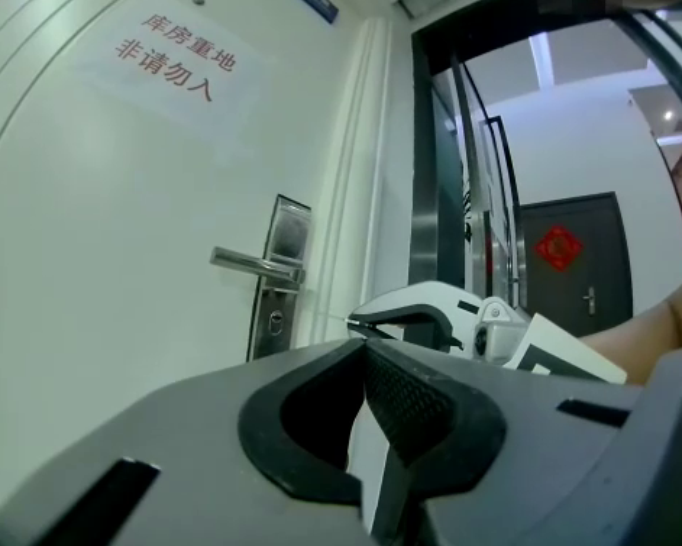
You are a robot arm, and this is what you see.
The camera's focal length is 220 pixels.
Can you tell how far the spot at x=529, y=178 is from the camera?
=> The camera depth at the spot at x=529, y=178 is 96.7 in.
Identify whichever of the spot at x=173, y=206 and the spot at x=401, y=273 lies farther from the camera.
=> Of the spot at x=173, y=206 and the spot at x=401, y=273, the one with the larger depth is the spot at x=401, y=273.
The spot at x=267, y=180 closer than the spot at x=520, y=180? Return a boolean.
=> True
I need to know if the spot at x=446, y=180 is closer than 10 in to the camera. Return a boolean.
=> False
